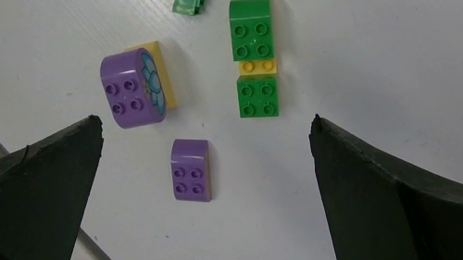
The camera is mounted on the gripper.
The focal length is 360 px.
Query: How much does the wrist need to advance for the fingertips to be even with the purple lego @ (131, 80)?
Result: 9.4 centimetres or so.
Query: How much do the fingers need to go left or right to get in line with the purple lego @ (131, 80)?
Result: Estimate: 6.1 centimetres to the left.
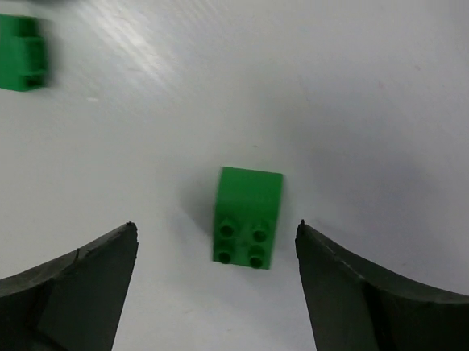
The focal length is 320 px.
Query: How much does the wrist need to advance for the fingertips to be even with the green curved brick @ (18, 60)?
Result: 5.1 centimetres or so.
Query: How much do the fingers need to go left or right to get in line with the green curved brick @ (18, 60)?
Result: Estimate: 8.7 centimetres to the left.
